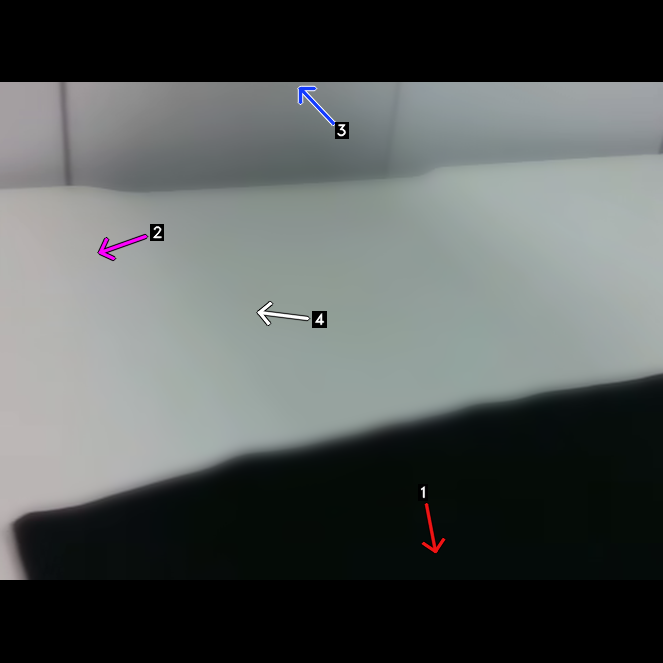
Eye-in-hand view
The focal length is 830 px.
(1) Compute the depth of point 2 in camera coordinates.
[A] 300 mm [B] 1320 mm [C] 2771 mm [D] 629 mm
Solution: [D] 629 mm
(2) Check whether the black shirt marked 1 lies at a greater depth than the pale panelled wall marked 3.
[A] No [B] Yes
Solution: [A] No
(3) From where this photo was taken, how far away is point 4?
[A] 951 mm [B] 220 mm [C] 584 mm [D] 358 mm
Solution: [C] 584 mm
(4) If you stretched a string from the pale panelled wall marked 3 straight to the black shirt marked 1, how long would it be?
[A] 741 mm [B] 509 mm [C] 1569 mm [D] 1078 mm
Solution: [B] 509 mm
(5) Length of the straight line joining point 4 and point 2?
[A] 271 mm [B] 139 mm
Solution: [B] 139 mm
